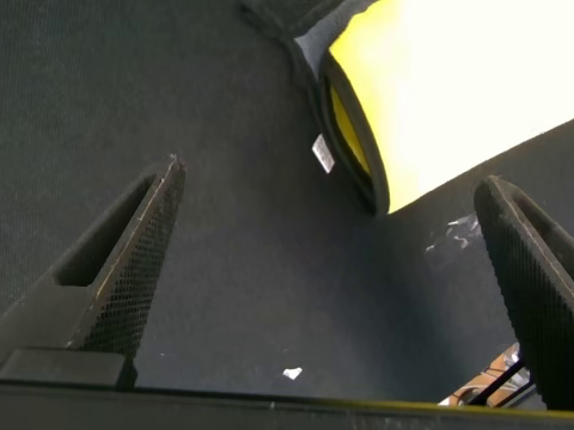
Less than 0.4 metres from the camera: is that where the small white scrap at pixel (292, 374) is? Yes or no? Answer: Yes
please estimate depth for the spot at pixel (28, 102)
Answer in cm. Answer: 23.0 centimetres
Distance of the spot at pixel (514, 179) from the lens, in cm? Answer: 32.4 centimetres
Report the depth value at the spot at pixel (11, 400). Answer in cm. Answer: 5.4 centimetres
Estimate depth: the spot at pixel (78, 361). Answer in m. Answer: 0.062 metres
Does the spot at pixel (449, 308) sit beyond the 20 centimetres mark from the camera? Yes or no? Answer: Yes
